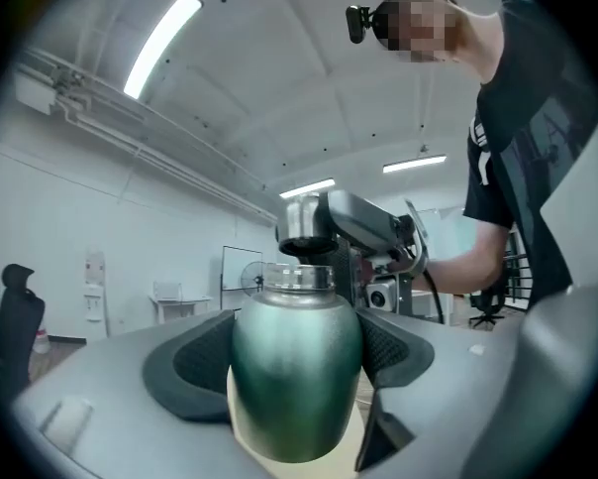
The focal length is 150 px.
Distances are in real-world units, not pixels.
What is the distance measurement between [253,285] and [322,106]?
145.93 inches

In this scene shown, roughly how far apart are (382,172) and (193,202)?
15.231 ft

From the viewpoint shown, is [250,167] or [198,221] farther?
[250,167]

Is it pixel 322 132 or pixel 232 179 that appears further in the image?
pixel 232 179

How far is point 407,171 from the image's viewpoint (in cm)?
320.1

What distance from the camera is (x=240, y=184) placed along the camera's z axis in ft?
11.74

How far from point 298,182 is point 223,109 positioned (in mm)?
2732

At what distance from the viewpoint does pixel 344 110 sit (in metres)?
2.03

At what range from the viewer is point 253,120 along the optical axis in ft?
7.11

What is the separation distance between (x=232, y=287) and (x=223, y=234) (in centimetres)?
117.6

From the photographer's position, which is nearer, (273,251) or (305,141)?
(305,141)

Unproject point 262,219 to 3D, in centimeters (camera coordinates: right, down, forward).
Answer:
(-109.4, -60.1, 442.3)

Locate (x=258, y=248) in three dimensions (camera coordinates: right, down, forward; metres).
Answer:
(-1.129, 0.253, 4.121)

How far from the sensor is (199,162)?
2601 millimetres

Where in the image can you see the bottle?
[295,372]

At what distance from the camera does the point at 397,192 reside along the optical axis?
3331 mm

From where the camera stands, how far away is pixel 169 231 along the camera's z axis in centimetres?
206.7

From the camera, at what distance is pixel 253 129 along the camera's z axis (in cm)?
236.4
